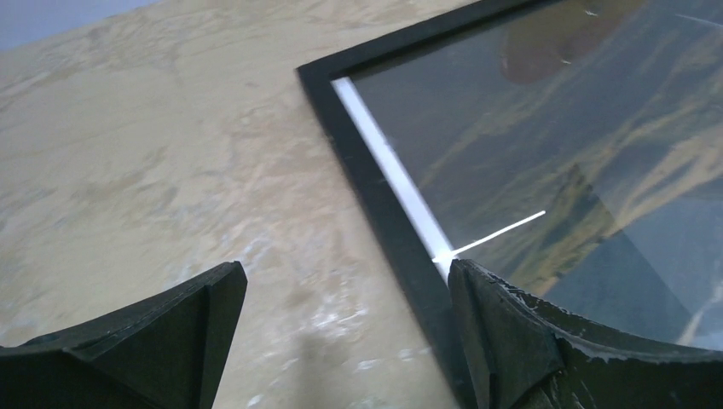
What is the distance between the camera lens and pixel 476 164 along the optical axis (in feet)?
0.74

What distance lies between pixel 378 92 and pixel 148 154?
17.5 cm

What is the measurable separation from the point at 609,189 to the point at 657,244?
37 mm

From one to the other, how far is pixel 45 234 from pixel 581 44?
1.294 feet

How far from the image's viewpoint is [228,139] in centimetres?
26.7

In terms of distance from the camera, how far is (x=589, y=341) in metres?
0.07

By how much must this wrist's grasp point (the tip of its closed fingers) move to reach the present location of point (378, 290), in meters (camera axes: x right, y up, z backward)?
(0.014, -0.018, -0.045)

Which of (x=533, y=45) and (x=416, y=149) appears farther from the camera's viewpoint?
(x=533, y=45)

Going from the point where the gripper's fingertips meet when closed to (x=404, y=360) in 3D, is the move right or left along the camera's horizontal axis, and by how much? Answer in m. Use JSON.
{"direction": "right", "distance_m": 0.026}

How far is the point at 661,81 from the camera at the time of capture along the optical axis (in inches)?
9.25

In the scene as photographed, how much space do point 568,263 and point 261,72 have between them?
263 mm

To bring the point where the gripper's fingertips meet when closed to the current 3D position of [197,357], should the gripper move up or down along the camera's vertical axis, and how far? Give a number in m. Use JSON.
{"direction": "down", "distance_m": 0.019}

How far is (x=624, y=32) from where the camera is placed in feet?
0.86

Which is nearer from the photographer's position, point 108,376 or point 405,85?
point 108,376

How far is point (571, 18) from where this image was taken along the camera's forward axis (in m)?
0.28

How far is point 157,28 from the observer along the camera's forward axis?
360mm

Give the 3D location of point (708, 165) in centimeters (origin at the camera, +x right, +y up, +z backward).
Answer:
(19.1, 2.4, -20.3)

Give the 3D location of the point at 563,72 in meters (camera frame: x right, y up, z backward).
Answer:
(0.136, 0.093, -0.250)

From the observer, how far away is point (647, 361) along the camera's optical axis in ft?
0.16

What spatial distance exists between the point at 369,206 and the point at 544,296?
101 millimetres

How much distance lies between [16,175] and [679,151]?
45.2 centimetres

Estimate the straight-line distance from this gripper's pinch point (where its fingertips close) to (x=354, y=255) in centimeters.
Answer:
5.7

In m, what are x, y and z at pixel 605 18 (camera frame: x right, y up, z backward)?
(0.180, 0.143, -0.273)

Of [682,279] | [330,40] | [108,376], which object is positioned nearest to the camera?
[108,376]

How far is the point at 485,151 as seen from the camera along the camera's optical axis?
228 mm

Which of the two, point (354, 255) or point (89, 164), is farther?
point (89, 164)

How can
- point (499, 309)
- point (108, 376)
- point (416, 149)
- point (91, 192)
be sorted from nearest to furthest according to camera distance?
point (108, 376)
point (499, 309)
point (416, 149)
point (91, 192)
